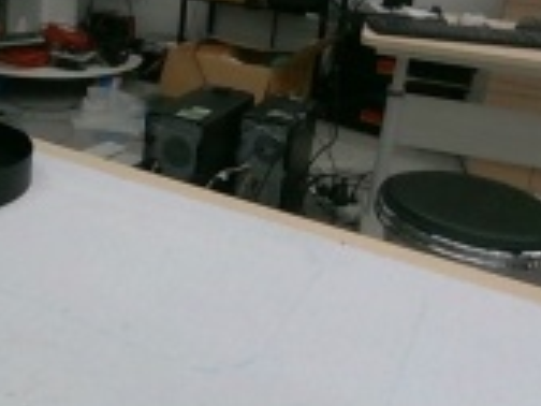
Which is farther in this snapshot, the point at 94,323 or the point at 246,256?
the point at 246,256

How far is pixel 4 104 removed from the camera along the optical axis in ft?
9.383

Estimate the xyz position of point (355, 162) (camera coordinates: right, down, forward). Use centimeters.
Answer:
(30.6, -15.6, 269.7)

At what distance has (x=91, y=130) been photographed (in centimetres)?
275.3

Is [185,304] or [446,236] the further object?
[446,236]

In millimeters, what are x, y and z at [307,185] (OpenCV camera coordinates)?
(103, -57, 2171)

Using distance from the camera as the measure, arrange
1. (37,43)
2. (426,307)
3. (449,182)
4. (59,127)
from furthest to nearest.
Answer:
(37,43) > (59,127) > (449,182) > (426,307)

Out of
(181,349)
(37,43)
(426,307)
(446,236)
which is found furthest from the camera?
(37,43)

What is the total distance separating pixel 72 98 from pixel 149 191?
2.653m

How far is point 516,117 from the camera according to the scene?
6.341ft

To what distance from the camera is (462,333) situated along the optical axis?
1.501 ft

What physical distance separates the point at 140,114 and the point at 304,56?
0.733m

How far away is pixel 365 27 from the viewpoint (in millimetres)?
1601

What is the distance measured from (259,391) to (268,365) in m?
0.024

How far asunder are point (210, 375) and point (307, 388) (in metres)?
0.051

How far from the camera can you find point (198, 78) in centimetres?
282.0

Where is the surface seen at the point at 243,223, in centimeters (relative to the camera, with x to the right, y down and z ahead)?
(-2.4, 1.6, 55.8)

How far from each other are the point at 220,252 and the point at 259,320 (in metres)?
0.086

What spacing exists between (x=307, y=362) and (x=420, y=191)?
0.973 metres

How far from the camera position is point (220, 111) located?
1.858 meters

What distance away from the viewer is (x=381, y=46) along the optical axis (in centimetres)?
149.0

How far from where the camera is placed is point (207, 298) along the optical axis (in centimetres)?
44.7
